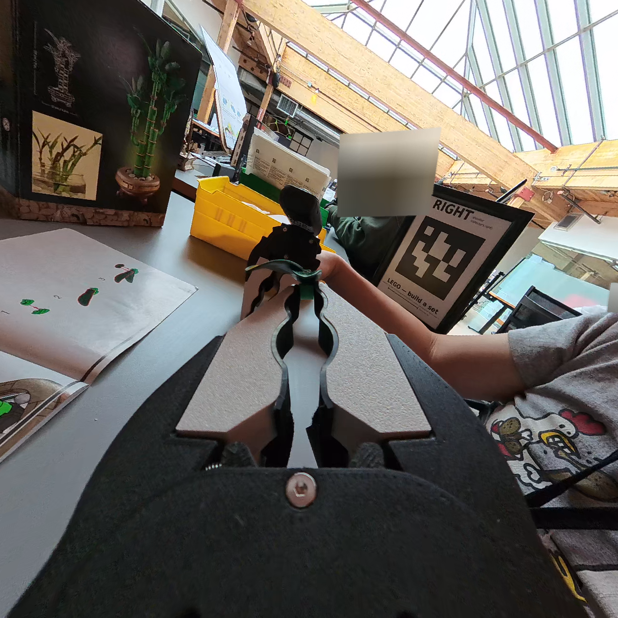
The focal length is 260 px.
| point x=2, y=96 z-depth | 26 centimetres |
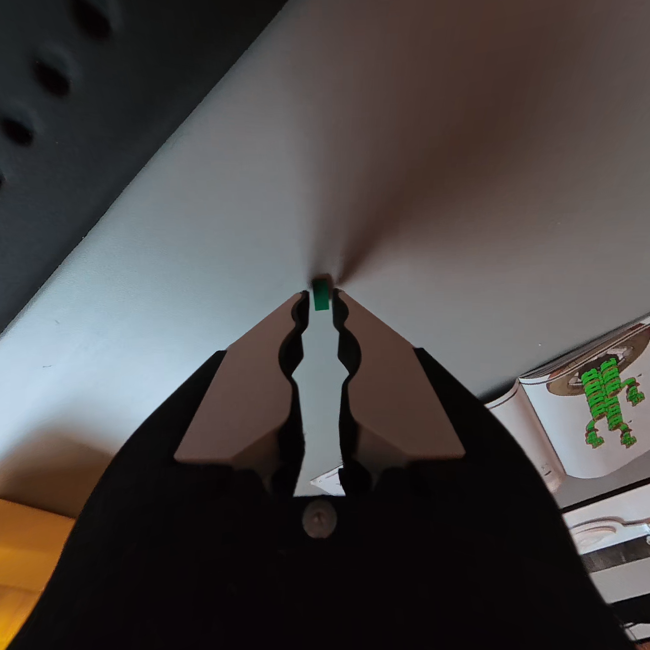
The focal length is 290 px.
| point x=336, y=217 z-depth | 14 centimetres |
